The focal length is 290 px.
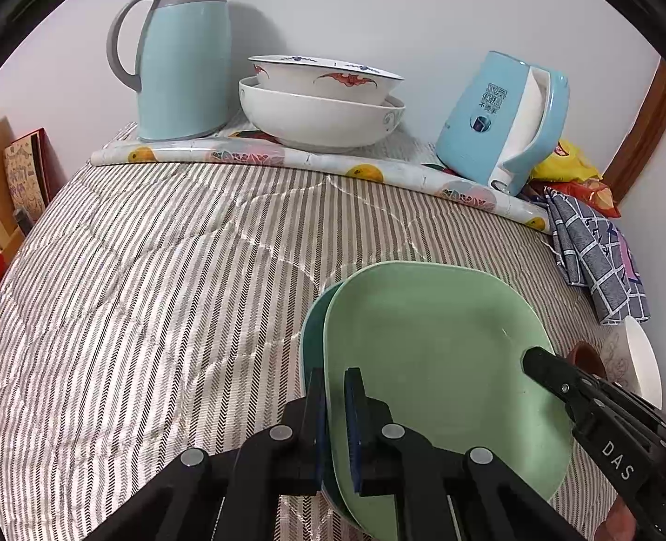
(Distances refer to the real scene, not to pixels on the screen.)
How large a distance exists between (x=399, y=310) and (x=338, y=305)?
1.55 inches

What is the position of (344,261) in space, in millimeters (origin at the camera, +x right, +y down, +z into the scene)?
(9, -7, 217)

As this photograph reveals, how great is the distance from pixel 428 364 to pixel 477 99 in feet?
1.113

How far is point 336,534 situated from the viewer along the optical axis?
9.9cm

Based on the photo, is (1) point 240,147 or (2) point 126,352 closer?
(2) point 126,352

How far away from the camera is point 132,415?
0.117m

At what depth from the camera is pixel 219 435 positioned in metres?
0.124

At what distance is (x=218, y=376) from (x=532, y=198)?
0.467m

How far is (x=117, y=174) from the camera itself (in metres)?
0.242

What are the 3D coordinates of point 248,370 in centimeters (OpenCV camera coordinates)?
(-4.8, 5.6, 15.1)

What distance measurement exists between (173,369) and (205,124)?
294mm

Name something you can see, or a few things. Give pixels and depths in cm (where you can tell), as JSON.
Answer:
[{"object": "darker teal plate", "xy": [310, 343], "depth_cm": 12.3}, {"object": "blue thermos jug", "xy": [183, 59]}, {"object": "fruit-print mat", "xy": [292, 157], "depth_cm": 26.9}, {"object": "light green square plate", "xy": [436, 366], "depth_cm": 14.1}, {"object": "blue electric kettle", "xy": [501, 120], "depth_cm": 27.4}]

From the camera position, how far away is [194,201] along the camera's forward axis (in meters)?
0.232

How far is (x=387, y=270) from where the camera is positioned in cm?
14.3

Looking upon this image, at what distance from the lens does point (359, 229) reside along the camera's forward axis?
243 millimetres

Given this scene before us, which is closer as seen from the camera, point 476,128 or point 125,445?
point 125,445

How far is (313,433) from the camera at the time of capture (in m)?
0.073

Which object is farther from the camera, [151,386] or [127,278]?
[127,278]
